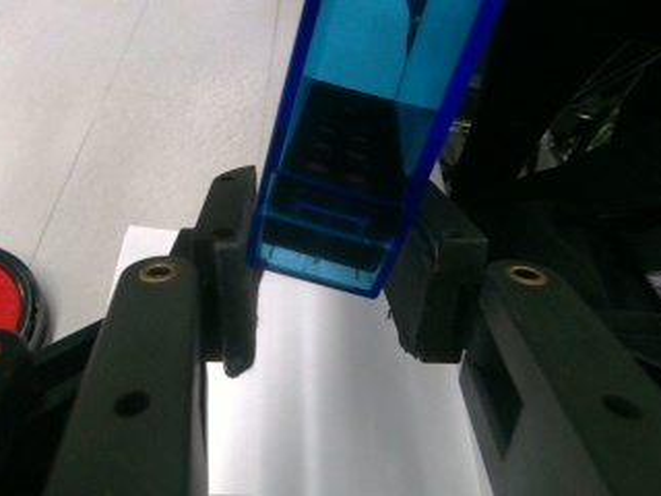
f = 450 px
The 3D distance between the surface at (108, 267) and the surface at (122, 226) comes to 0.9 in.
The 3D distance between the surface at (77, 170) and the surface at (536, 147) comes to 16.0 in.
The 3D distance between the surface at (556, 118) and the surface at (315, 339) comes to 13.9 in.
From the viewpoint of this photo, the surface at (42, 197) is 7.7 in away.
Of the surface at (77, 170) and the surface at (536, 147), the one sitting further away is the surface at (536, 147).
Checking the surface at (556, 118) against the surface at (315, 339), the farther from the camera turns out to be the surface at (556, 118).
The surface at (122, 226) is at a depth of 7.8 in.
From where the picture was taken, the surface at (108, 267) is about 7.3 in away.
